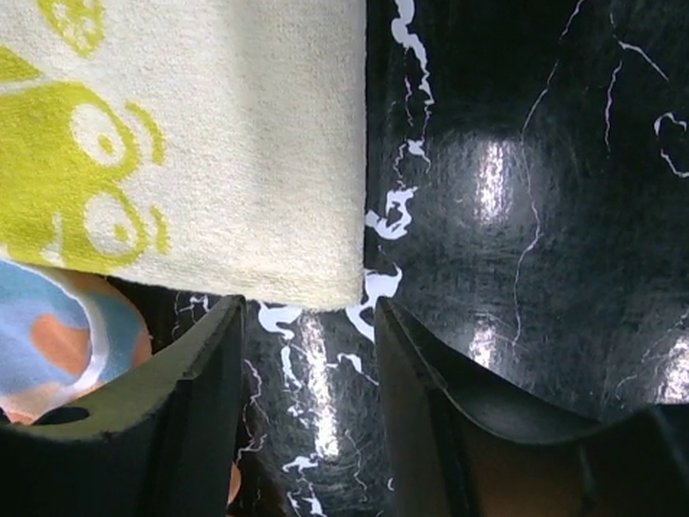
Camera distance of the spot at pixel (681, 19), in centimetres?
14.8 centimetres from the camera.
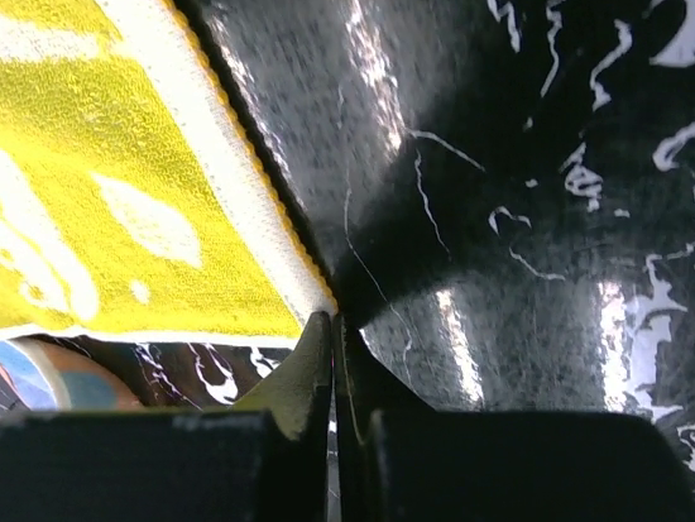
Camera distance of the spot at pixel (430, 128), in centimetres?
9.8 centimetres from the camera.
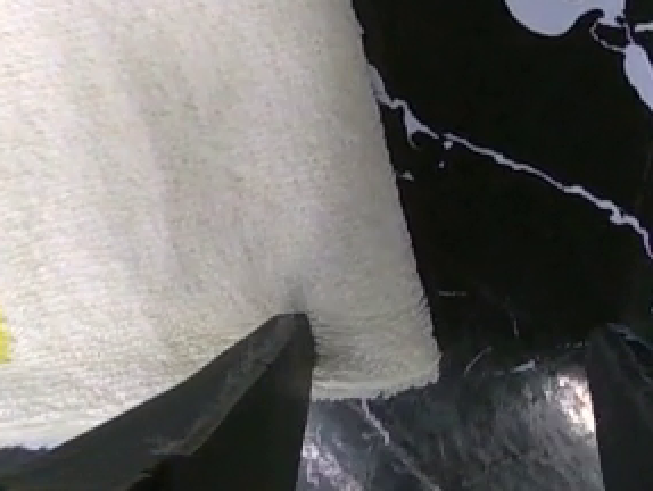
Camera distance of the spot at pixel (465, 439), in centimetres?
16.2 centimetres from the camera.
